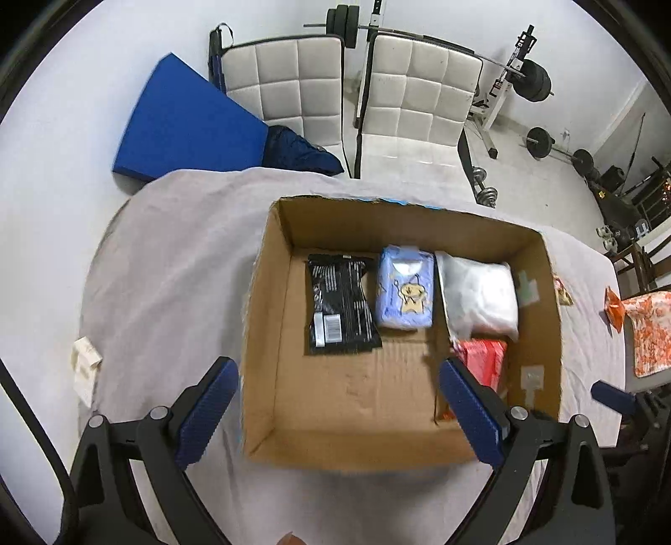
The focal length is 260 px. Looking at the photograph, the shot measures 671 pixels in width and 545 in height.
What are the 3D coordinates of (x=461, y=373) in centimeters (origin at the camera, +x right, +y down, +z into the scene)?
(5.1, 3.7, 9.3)

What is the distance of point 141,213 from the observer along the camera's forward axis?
1.092 ft

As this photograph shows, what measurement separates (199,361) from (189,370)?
0.070 ft

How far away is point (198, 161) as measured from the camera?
0.480m

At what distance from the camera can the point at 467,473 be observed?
25.1 cm

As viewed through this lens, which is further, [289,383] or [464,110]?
[464,110]

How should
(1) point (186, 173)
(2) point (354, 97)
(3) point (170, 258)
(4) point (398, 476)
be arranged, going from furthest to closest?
(2) point (354, 97)
(1) point (186, 173)
(3) point (170, 258)
(4) point (398, 476)

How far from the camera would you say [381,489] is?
0.247 meters

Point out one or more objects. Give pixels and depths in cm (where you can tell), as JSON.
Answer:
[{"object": "white bag", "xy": [478, 294], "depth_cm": 27.4}, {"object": "open cardboard box", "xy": [269, 319], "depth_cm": 26.2}, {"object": "orange-patterned cloth", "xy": [648, 331]}, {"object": "red packet", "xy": [482, 363], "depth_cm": 25.7}, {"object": "black snack packet", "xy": [342, 308], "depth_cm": 30.3}, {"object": "blue mat", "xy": [185, 130], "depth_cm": 41.8}]

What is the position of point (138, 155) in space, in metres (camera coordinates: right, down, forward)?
(-0.376, -0.244, 0.331)

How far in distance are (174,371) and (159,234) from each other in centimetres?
20.9

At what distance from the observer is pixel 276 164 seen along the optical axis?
0.700 m

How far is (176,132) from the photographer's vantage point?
39.8 centimetres

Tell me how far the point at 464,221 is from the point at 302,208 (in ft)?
0.602

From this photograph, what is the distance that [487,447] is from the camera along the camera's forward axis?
0.061 m

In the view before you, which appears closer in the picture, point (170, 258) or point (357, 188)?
point (170, 258)

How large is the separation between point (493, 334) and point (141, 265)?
0.513 metres

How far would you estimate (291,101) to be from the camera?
66.6cm
